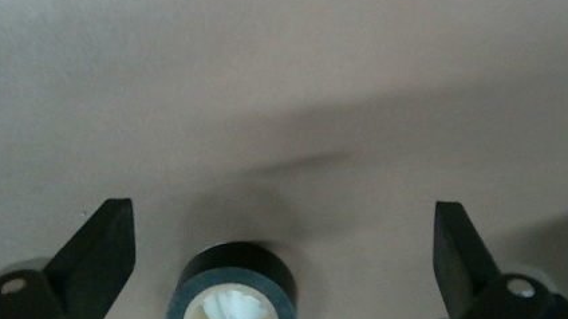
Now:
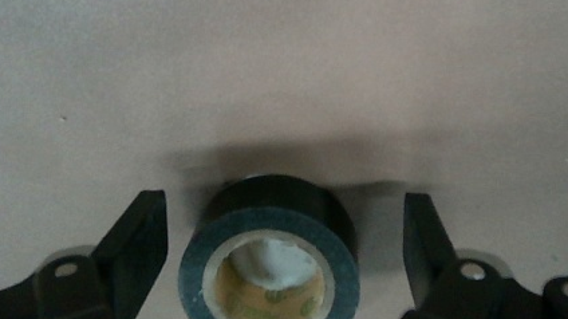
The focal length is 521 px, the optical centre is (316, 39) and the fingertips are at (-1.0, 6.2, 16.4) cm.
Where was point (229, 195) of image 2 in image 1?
[203, 257]
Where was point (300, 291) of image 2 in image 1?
out of view
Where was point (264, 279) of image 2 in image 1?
out of view
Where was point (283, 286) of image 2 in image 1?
out of view
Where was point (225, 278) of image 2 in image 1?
out of view
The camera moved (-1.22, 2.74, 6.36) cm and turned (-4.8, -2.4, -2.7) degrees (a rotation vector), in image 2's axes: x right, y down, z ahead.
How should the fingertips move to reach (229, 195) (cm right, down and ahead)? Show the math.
Same point in image 1: (203, 257)
Lens distortion: too large to triangulate
Depth ≈ 14.5 cm
Right of the camera = (x - centre x) · depth / focal length = (229 - 316) · 14.5 / 521 = -2.4 cm
Down from the camera = (y - centre y) · depth / focal length = (195 - 39) · 14.5 / 521 = 4.3 cm
From the fingertips = (right, down, depth) - fingertips = (-2.4, 4.3, 14.5) - (-1.0, 6.2, 16.4) = (-1.4, -1.9, -1.9) cm
Would closing now pinch that exact spot? no
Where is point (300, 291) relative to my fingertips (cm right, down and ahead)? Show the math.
Same point in image 1: out of view, so can't triangulate
Depth ≈ 15.4 cm
Right of the camera = (x - centre x) · depth / focal length = (300 - 316) · 15.4 / 521 = -0.5 cm
Down from the camera = (y - centre y) · depth / focal length = (291 - 39) · 15.4 / 521 = 7.4 cm
From the fingertips = (right, down, depth) - fingertips = (-0.5, 7.4, 15.4) - (-1.0, 6.2, 16.4) = (0.5, 1.2, -1.0) cm
Would closing now pinch that exact spot? maybe
